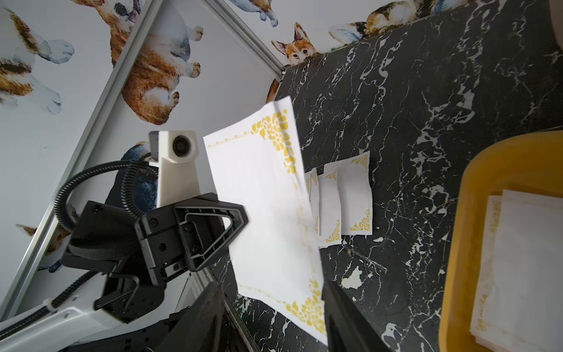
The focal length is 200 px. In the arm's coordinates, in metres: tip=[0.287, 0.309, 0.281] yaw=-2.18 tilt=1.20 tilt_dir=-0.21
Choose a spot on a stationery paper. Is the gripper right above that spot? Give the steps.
Stationery paper: at (253, 150)
Spot straight below the gripper: (421, 305)
Error right in the picture ≈ -0.012 m
Error up in the picture ≈ 0.082 m
Picture right, in the arm's axes = (cos(yaw), sin(yaw)) = (cos(-2.18), sin(-2.18)) = (-0.572, -0.820)
Picture up, in the arm's axes = (-sin(yaw), cos(yaw)) = (0.820, -0.572)
Move = error right × picture right + error up × picture up = -0.012 × (-0.572, -0.820) + 0.082 × (0.820, -0.572) = (0.074, -0.037) m
New position = tip + move = (0.287, 0.309) + (0.074, -0.037) = (0.361, 0.272) m
Length of the move = √(0.074² + (-0.037)²) = 0.083 m
Lined up (within 0.02 m)? 0.083 ≥ 0.02, so no
